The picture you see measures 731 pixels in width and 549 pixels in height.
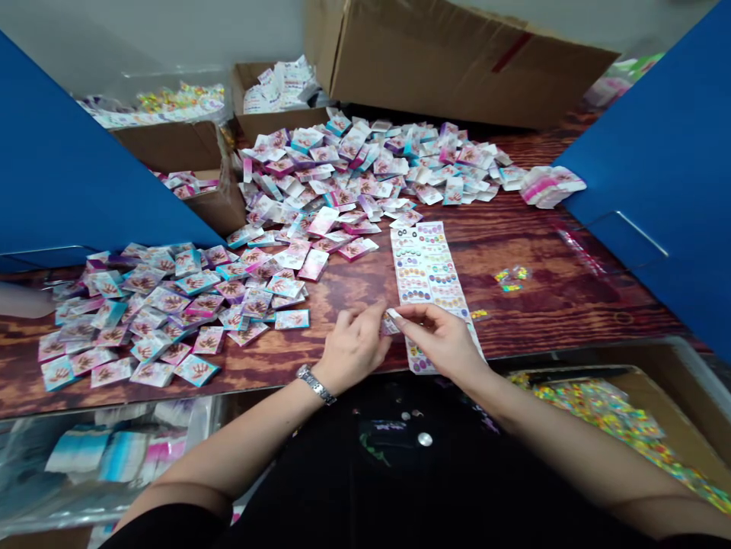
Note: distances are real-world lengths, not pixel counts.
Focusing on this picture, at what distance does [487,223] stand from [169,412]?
1.031m

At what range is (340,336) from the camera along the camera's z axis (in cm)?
28.7

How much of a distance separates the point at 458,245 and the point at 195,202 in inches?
21.29

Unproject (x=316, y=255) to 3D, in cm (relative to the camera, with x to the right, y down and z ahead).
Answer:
(-10.3, -5.2, 48.6)

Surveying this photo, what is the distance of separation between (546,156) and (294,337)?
937 millimetres

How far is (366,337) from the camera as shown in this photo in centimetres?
27.6

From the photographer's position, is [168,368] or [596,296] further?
[596,296]

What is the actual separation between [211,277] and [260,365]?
0.225 metres

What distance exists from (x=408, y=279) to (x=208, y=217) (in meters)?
0.423

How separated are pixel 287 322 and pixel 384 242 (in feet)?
1.007

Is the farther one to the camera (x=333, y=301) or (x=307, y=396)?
(x=333, y=301)

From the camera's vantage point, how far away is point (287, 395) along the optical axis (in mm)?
270

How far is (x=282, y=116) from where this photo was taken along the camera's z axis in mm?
622

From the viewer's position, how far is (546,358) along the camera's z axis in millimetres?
793

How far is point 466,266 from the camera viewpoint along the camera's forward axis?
525 mm

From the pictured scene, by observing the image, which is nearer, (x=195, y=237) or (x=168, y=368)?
(x=168, y=368)

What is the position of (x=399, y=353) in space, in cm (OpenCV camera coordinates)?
(5.9, 18.7, 42.8)

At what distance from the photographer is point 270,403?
26.6cm

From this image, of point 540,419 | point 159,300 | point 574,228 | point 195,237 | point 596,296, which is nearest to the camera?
point 540,419

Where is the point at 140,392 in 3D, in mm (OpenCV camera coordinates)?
(-379, 265, 369)

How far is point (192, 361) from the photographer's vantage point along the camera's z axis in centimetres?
37.7

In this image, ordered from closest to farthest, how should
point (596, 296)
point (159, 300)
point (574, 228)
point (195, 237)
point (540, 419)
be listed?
point (540, 419), point (159, 300), point (195, 237), point (596, 296), point (574, 228)

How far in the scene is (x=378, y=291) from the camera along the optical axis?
476 mm
